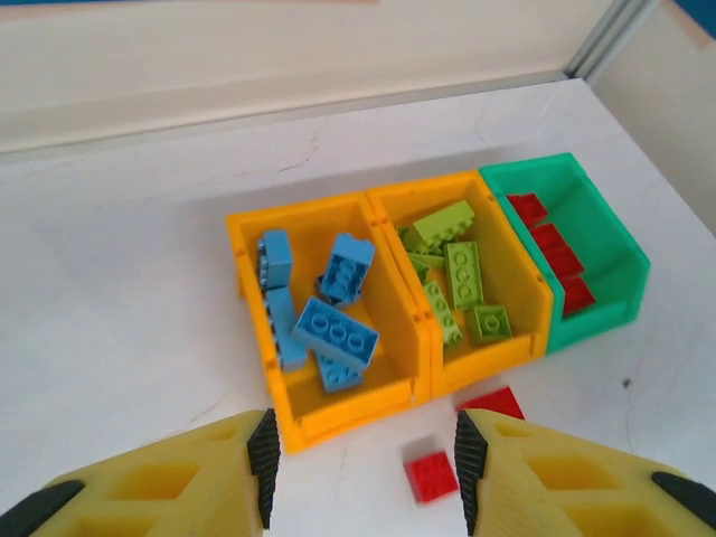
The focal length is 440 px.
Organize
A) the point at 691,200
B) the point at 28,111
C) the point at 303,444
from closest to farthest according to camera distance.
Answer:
the point at 303,444 < the point at 28,111 < the point at 691,200

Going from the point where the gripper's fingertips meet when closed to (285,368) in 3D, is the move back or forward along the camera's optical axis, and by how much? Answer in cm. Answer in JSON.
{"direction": "forward", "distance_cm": 25.9}

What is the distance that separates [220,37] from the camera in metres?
0.419

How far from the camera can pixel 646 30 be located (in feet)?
2.029

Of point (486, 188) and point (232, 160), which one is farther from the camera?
point (232, 160)

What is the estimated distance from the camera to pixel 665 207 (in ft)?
1.885

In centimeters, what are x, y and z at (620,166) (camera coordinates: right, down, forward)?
(35.8, -13.9, 59.6)

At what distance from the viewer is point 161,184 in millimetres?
432

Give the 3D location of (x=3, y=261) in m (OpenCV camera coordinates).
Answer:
(-0.298, -0.006, 0.366)

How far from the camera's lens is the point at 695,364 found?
46.4 centimetres

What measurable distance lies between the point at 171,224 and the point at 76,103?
14.6 centimetres

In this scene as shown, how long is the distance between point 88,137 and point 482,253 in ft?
1.353

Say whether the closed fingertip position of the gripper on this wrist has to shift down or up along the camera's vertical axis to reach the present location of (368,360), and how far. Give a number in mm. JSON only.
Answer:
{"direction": "down", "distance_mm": 37}

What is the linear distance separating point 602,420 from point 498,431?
407mm

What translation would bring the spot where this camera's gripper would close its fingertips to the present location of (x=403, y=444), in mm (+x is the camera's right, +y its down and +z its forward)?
(35, 111, 269)

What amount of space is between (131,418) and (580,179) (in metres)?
0.465

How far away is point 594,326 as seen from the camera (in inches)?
16.32

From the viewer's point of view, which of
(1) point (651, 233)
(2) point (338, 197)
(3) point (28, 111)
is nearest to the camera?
(2) point (338, 197)

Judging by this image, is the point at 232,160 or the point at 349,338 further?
the point at 232,160

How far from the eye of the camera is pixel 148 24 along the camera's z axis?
1.247ft

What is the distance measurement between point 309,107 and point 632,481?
1.749 feet

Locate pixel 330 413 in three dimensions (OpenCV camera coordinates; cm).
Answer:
(-2.0, 10.6, 32.1)

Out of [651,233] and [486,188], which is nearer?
[486,188]

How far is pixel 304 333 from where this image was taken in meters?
0.332

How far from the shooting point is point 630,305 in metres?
0.425

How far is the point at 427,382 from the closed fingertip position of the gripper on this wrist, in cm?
26.2

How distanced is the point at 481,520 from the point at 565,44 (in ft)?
2.473
